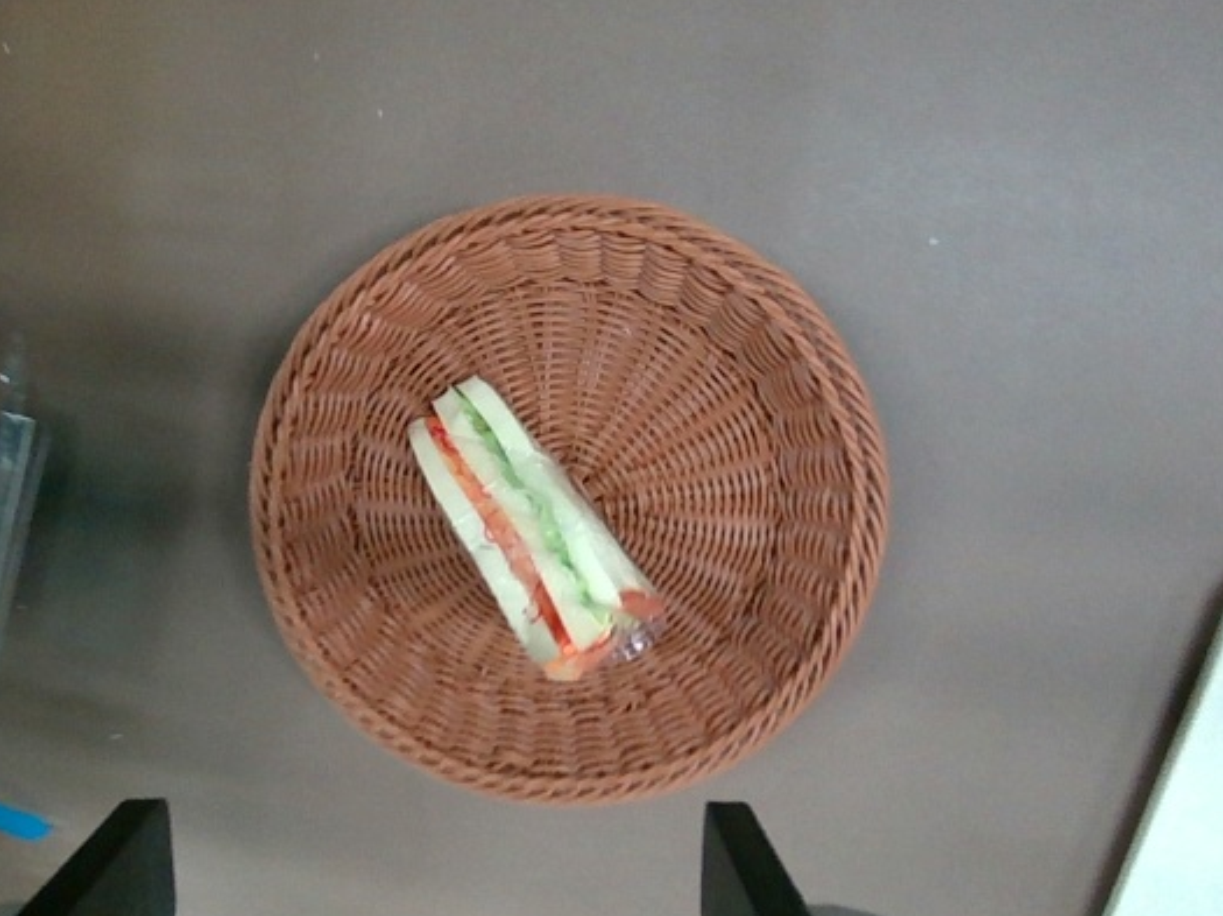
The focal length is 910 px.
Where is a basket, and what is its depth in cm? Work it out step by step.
Position in the image: (765, 397)
Opposite edges: (250, 499), (888, 499)
Apparent size = 888 − 250 = 638 px
Actual size ≈ 29.1 cm
Depth = focal length × actual size / apparent size = 910 × 29.1 / 638 = 41.5 cm
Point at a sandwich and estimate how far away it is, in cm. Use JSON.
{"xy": [529, 525], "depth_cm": 38.1}
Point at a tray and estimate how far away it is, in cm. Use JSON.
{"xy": [1191, 877], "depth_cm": 50.1}
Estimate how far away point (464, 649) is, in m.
0.484
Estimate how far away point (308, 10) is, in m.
0.415
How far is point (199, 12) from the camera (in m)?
0.418
